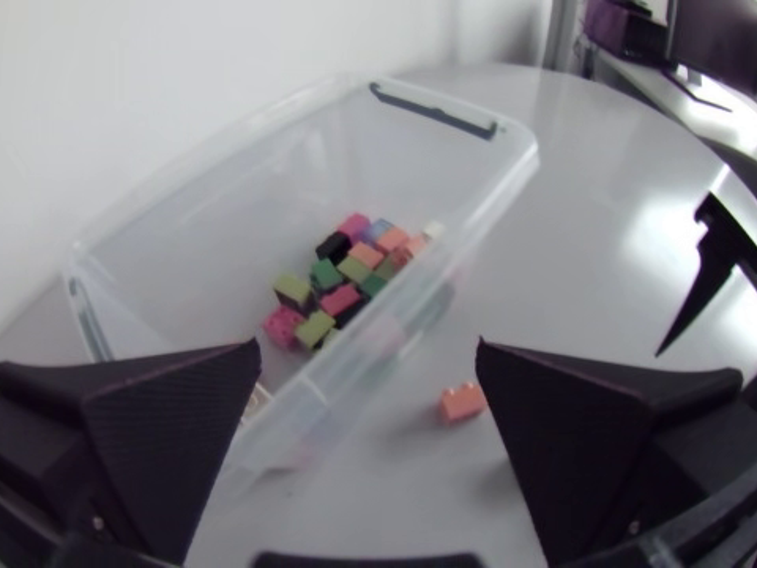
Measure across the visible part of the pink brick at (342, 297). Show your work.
Actual span ≈ 3.3 cm
Edges: (324, 310), (355, 289)
Span in pixels = √((355 - 324)² + (310 - 289)²) = 37 px
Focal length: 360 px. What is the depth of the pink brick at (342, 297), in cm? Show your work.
Depth = focal length · actual span / span in pixels = 360 · 3.3 / 37 = 32.1 cm
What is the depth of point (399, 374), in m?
0.295
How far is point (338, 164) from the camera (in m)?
0.323
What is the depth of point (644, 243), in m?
0.369
